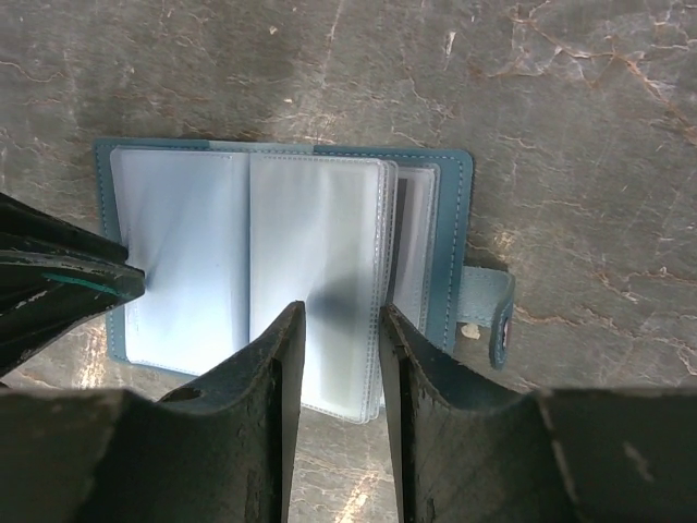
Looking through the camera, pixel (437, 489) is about 66 mm away.
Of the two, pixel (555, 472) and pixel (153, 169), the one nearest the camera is pixel (555, 472).
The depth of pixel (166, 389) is 204 mm.
